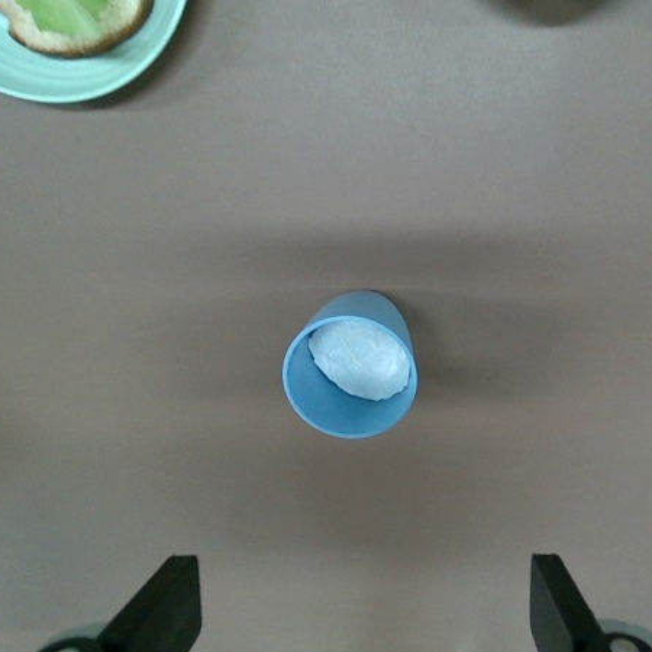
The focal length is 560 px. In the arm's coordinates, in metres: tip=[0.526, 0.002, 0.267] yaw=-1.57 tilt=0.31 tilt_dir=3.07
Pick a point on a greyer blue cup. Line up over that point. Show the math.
Greyer blue cup: pixel (333, 412)
Where the gripper would land: (391, 321)
Error right in the image ~ -0.037 m
Error up in the image ~ -0.054 m
Image right, in the arm's axes = (cos(yaw), sin(yaw)) = (cos(-1.57), sin(-1.57)) = (0.001, -1.000)
Image up, in the arm's axes = (-sin(yaw), cos(yaw)) = (1.000, 0.001)
Move = error right * image right + error up * image up = -0.037 * (0.001, -1.000) + (-0.054) * (1.000, 0.001) = (-0.054, 0.037) m
Target = tip + move = (0.526, 0.002) + (-0.054, 0.037) = (0.472, 0.039) m
Distance to move = sqrt((-0.054)**2 + 0.037**2) = 0.065 m
Already lined up (within 0.02 m)? 0.065 >= 0.02, so no
